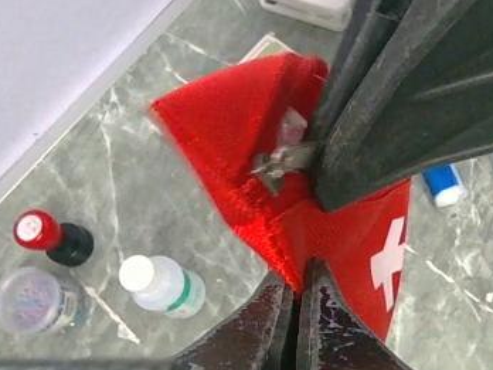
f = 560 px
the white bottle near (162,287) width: 1.8 in
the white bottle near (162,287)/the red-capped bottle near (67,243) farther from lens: the red-capped bottle
